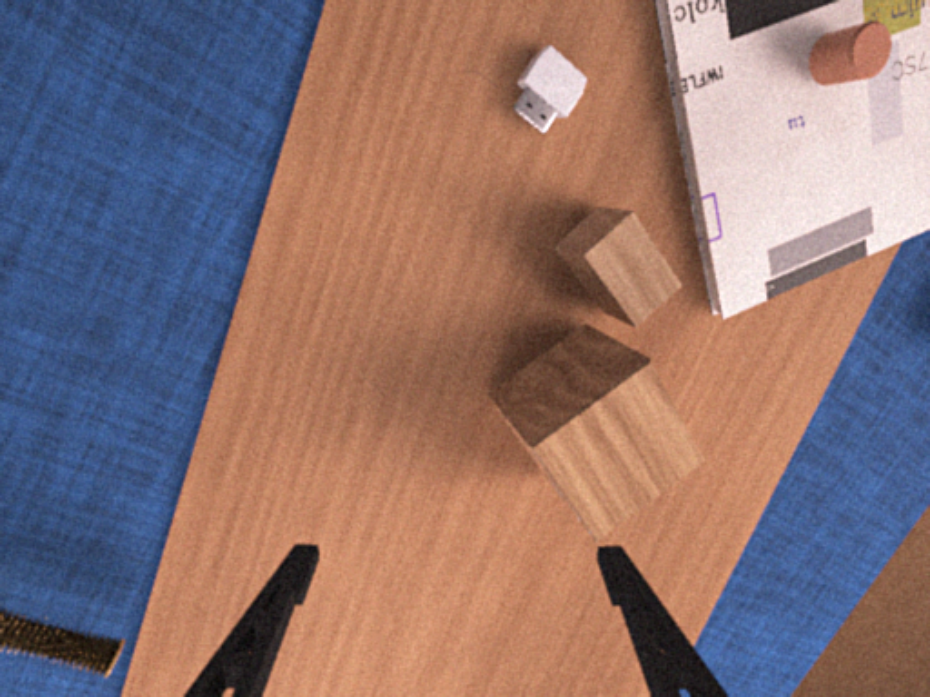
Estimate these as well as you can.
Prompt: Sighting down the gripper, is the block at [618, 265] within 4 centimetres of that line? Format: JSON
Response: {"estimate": false}

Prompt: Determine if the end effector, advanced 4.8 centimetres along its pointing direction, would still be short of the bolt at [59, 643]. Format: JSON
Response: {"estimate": true}

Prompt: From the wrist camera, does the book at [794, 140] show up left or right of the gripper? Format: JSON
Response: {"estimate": "right"}

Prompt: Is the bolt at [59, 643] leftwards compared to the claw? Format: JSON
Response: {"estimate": true}

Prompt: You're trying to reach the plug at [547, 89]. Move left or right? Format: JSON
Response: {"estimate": "right"}

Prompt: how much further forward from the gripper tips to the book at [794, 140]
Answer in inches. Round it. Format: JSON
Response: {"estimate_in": 6}

